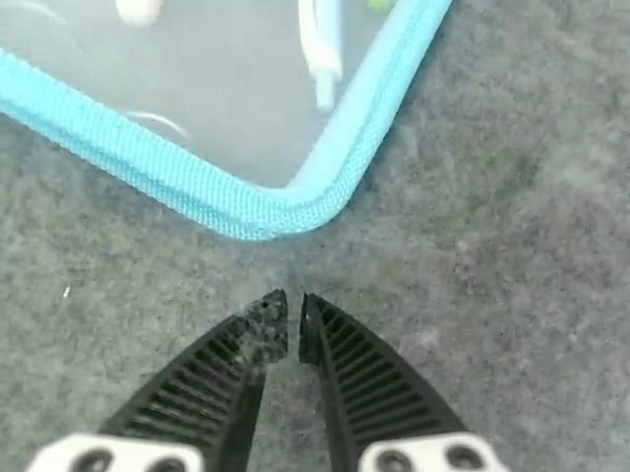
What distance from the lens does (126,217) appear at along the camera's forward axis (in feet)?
0.430

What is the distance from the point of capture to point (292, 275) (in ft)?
0.447

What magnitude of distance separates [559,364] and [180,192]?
0.130m

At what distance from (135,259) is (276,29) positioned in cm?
8.3

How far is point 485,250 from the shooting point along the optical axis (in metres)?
0.145

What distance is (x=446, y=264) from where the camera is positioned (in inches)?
5.62

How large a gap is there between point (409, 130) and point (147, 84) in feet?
0.271

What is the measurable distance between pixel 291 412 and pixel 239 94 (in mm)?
98

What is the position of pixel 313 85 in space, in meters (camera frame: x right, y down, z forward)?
(-0.004, -0.048, 0.141)

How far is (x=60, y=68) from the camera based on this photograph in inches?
5.14

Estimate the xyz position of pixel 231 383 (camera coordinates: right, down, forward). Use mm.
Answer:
(-20, 32, 95)

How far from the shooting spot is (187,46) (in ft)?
0.448

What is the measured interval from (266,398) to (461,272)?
0.072 m

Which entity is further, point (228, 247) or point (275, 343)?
point (228, 247)

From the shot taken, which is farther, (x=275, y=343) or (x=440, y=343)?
(x=440, y=343)

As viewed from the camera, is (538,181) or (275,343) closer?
(275,343)

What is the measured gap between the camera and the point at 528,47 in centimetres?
15.2

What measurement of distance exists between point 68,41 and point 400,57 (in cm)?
10.0

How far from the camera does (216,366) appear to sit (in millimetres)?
100

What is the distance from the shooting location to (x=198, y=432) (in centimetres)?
8.3

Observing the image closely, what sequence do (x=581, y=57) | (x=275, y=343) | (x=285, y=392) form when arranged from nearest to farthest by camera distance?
(x=275, y=343) < (x=285, y=392) < (x=581, y=57)

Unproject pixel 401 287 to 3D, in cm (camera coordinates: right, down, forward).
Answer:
(2.4, 1.6, 14.0)

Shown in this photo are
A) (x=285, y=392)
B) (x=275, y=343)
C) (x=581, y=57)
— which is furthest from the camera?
(x=581, y=57)
